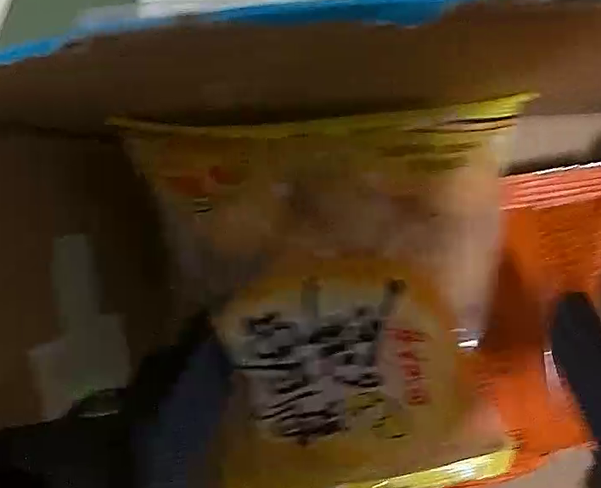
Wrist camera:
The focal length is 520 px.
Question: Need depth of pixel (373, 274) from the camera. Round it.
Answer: 12 centimeters

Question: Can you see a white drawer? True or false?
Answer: False

